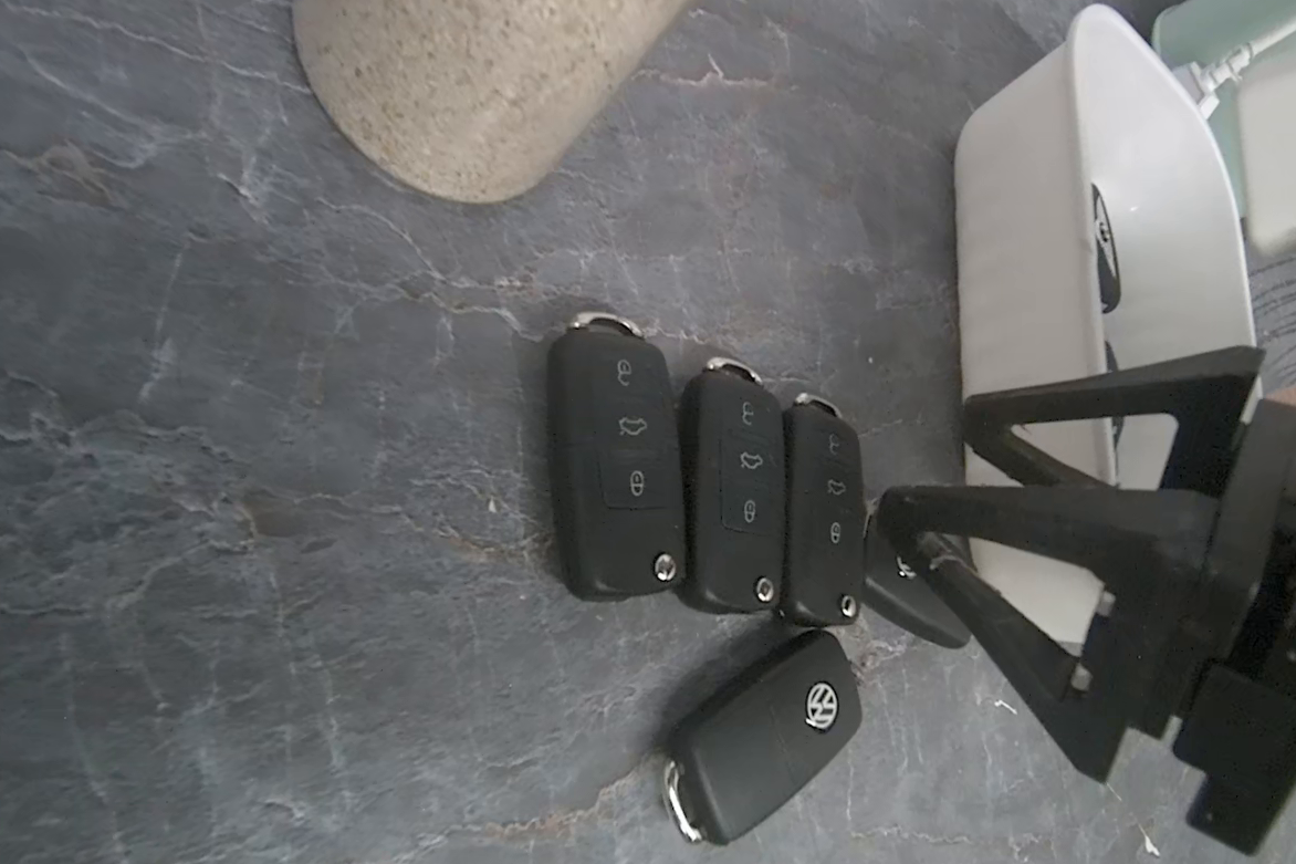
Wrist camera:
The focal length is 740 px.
Horizontal move in the image needed to bring the white storage box near (1088, 205) to the black car key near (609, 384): left.
the on-screen vertical direction for getting the black car key to the white storage box near (1088, 205) is up
